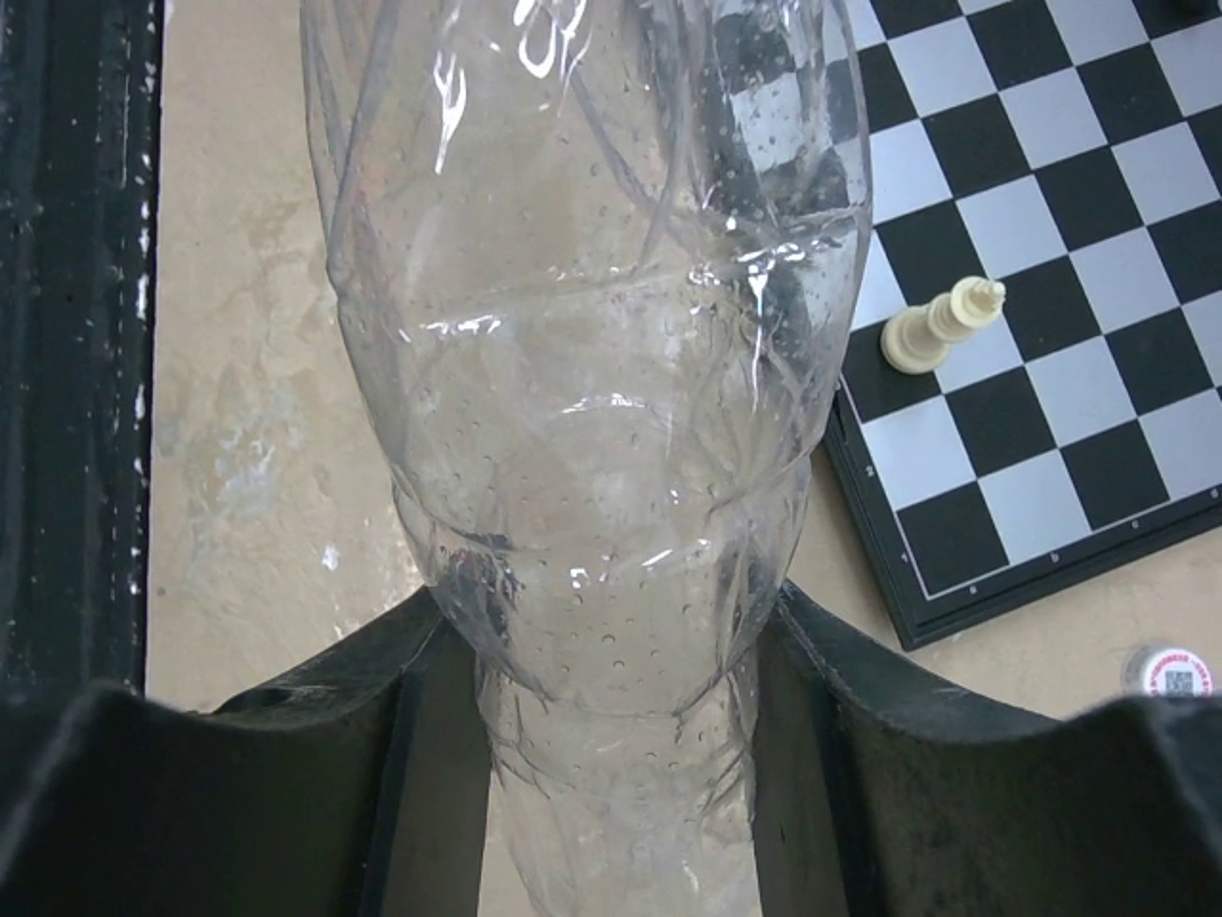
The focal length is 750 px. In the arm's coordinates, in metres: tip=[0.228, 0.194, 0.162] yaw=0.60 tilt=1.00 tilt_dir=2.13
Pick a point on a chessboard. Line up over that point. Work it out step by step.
Chessboard: pixel (1045, 132)
Going straight down, the gripper lands at: (619, 560)
Gap right in the picture ≈ 0.182 m
Gap up in the picture ≈ 0.171 m
Picture right, in the arm's axes = (cos(yaw), sin(yaw)) = (cos(0.60), sin(0.60)) = (0.825, 0.565)
Picture up, in the arm's axes = (-sin(yaw), cos(yaw)) = (-0.565, 0.825)
Move = gap right * picture right + gap up * picture up = 0.182 * (0.825, 0.565) + 0.171 * (-0.565, 0.825) = (0.054, 0.244) m
Goal = tip + move = (0.228, 0.194) + (0.054, 0.244) = (0.282, 0.438) m
Distance to move = sqrt(0.054^2 + 0.244^2) = 0.250 m
Lined up to begin with (within 0.02 m)? 0.250 >= 0.02, so no
